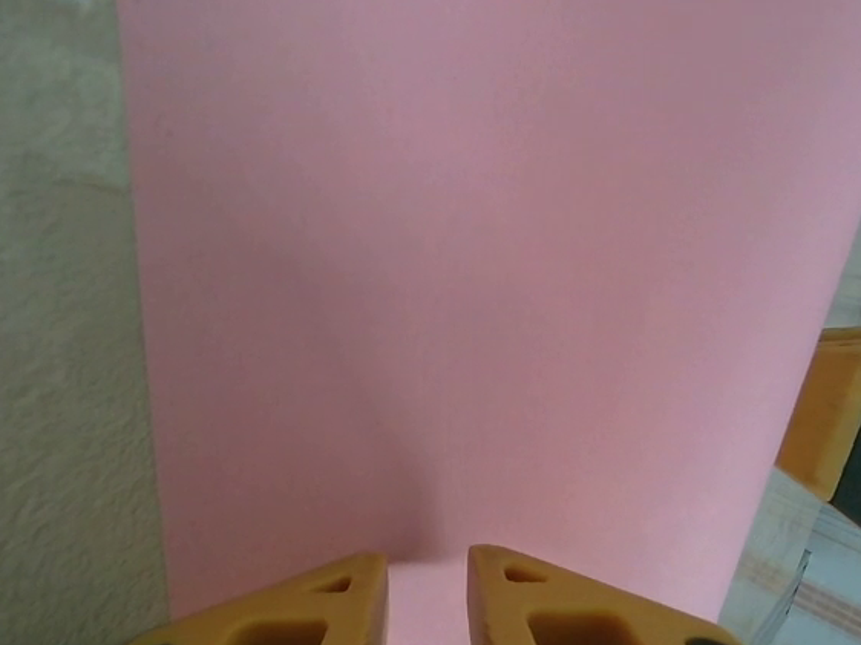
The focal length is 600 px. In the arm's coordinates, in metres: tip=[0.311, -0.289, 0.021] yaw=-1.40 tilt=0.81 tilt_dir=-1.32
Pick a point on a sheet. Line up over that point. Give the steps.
Sheet: pixel (484, 265)
Spot straight below the gripper: (407, 562)
Gap right in the picture ~ 0.015 m
Gap up in the picture ~ 0.045 m
Picture right, in the arm's axes = (cos(yaw), sin(yaw)) = (cos(-1.40), sin(-1.40)) = (0.170, -0.985)
Picture up, in the arm's axes = (-sin(yaw), cos(yaw)) = (0.985, 0.170)
Move = gap right * picture right + gap up * picture up = 0.015 * (0.170, -0.985) + 0.045 * (0.985, 0.170) = (0.047, -0.007) m
Goal = tip + move = (0.311, -0.289) + (0.047, -0.007) = (0.358, -0.296) m
Length of the move = sqrt(0.047**2 + (-0.007)**2) = 0.048 m
Lined up to begin with (within 0.02 m)? 0.048 >= 0.02, so no
